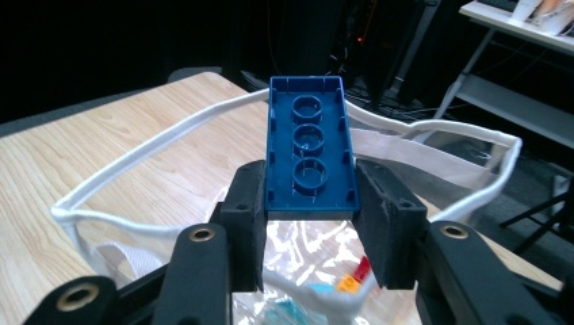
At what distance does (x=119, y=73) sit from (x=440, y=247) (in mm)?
1609

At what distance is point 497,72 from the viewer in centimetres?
163.8

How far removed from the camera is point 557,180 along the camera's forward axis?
5.414 feet

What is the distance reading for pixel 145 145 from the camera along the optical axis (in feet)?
0.705

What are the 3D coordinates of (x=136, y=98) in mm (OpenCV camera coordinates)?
(-273, -117, 532)

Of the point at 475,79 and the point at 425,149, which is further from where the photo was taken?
the point at 475,79

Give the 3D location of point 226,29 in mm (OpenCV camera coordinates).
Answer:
(-311, -696, 1530)

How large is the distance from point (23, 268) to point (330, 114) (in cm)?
35.8

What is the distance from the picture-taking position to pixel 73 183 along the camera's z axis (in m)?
0.379

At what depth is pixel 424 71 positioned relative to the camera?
185.5 centimetres

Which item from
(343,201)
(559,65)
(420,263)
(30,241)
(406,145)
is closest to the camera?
(420,263)

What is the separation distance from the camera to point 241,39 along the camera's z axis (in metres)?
1.565

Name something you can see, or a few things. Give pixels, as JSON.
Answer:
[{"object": "blue brick", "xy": [310, 156]}]

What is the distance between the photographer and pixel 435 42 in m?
1.730

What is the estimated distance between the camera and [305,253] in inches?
14.21

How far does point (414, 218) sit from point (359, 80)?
7.097ft

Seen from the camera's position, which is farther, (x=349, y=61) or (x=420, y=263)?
(x=349, y=61)

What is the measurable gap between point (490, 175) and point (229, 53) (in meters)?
1.545
